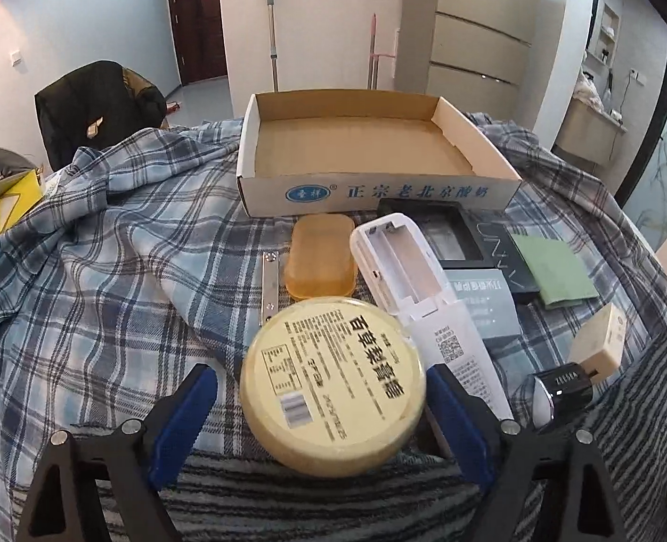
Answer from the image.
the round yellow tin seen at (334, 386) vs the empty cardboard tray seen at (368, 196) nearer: round yellow tin
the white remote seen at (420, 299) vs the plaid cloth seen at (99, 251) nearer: white remote
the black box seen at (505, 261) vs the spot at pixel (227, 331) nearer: spot at pixel (227, 331)
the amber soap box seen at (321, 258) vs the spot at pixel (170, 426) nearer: spot at pixel (170, 426)
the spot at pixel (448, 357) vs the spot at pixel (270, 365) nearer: spot at pixel (270, 365)
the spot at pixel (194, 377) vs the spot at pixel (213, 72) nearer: spot at pixel (194, 377)
